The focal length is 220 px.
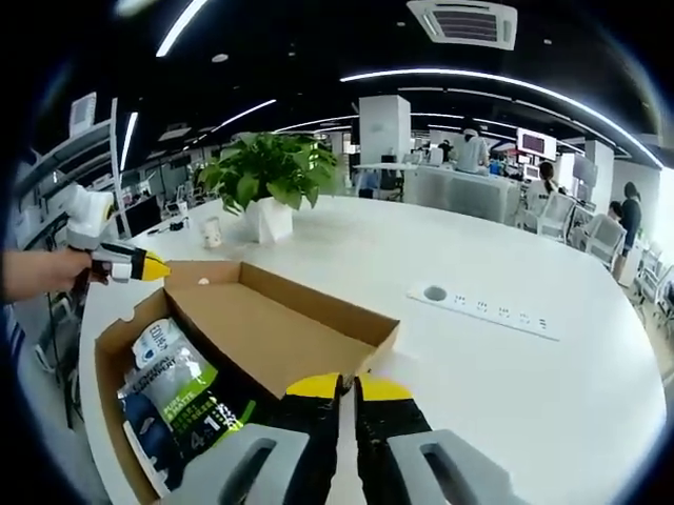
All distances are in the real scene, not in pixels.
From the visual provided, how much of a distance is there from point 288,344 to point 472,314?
10.85 inches

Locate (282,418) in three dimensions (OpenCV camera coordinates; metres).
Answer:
(-0.023, 0.052, 0.064)

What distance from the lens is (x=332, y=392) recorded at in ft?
0.274

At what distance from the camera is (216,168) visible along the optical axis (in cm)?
45.7

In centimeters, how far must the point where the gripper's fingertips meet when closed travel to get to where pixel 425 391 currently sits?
13.5

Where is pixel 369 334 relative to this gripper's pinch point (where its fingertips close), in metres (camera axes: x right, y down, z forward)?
(0.015, 0.019, 0.131)

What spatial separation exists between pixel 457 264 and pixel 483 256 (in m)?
0.106

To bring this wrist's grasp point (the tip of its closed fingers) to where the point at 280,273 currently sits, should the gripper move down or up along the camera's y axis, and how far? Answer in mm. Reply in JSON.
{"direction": "up", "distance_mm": 53}

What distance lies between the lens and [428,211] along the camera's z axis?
31.86 inches

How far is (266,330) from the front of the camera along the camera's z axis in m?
0.241

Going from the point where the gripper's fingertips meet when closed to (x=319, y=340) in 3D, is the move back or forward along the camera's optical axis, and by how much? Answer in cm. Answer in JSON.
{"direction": "forward", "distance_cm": 12.4}

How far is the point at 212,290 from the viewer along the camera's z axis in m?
0.299

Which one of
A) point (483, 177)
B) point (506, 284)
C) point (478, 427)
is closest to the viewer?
point (478, 427)

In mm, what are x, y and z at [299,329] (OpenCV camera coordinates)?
(-59, 72, 266)

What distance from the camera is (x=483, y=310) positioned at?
31.3 centimetres

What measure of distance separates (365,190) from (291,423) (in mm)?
4168

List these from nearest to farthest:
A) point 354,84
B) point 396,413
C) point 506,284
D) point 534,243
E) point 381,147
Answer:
1. point 396,413
2. point 506,284
3. point 534,243
4. point 354,84
5. point 381,147

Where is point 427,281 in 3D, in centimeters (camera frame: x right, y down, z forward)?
(14.9, 1.8, 39.7)

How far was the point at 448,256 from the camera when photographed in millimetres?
480

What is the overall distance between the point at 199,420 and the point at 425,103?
6.777 metres

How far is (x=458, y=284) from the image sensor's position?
1.255 ft

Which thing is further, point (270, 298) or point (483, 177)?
point (483, 177)

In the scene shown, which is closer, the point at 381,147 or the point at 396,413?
the point at 396,413

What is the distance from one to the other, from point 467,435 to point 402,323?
7.14 inches

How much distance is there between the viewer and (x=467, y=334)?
277 millimetres

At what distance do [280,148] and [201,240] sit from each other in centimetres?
44.2

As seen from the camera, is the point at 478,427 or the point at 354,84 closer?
the point at 478,427
